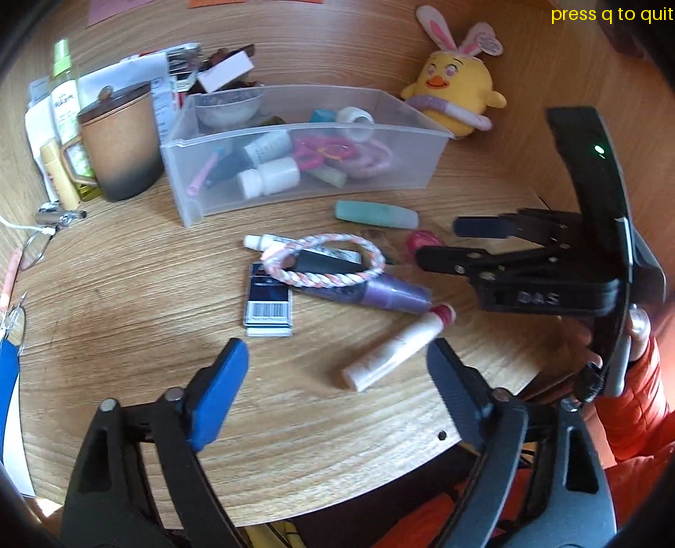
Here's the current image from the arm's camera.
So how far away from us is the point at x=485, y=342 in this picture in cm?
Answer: 16.0 cm
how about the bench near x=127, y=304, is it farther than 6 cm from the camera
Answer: yes
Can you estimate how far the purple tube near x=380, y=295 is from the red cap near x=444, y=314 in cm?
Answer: 4.3 cm
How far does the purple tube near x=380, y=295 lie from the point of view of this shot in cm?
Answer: 15.2 cm
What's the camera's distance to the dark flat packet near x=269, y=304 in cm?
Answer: 15.0 cm
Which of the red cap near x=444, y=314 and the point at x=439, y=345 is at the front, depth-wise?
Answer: the point at x=439, y=345
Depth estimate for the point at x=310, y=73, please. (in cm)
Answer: 34.4 cm
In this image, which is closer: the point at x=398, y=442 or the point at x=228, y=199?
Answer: the point at x=398, y=442
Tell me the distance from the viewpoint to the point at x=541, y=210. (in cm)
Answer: 17.1 cm
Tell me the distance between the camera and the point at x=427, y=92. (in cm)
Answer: 34.5 cm
